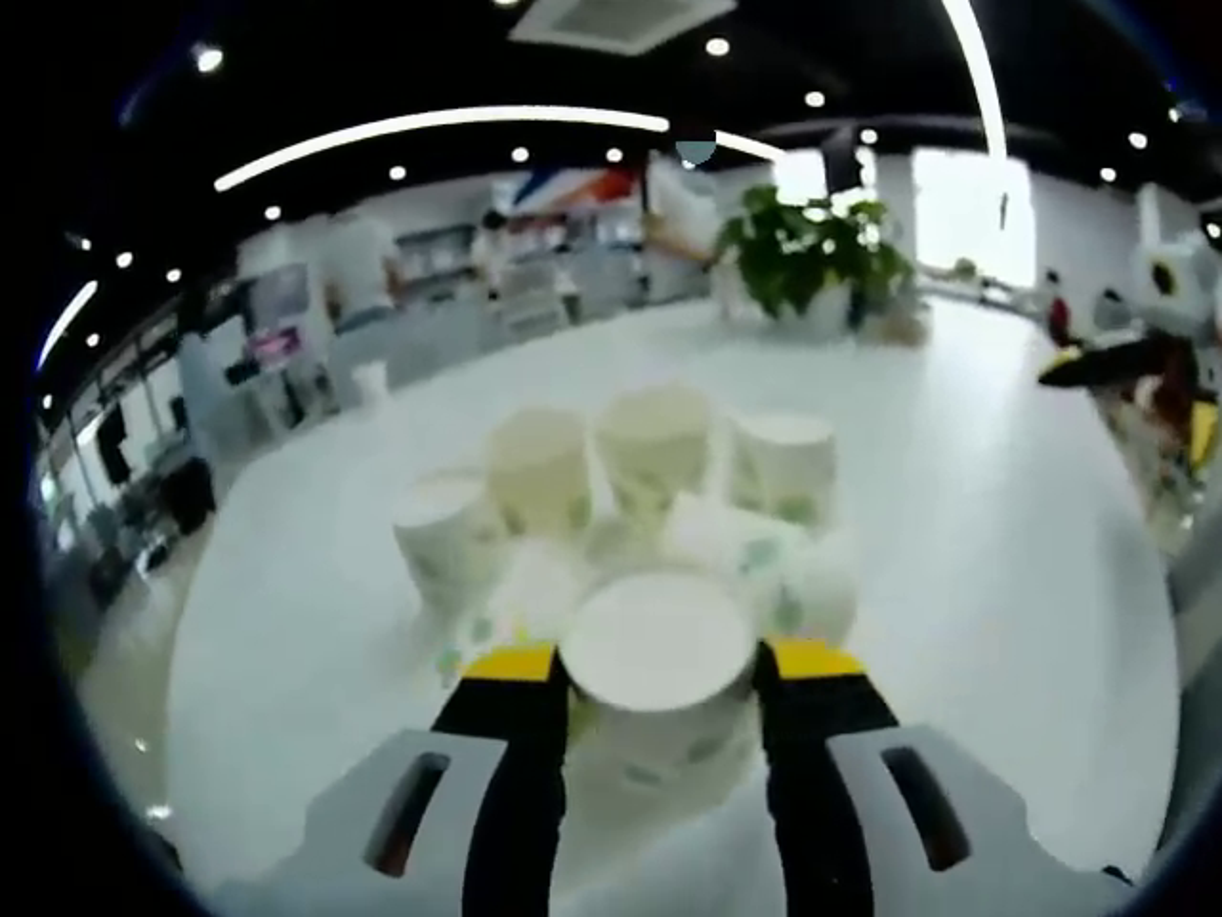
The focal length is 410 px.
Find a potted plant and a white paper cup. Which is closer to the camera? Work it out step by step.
Potted plant: at (816, 262), depth ≈ 59.4 cm
White paper cup: at (537, 449), depth ≈ 21.4 cm
Comparison: 21.4 < 59.4
Closer: white paper cup
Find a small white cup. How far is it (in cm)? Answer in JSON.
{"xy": [783, 453], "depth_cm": 18.7}
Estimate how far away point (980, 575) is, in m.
0.188
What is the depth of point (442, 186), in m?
3.420
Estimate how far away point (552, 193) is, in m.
4.145
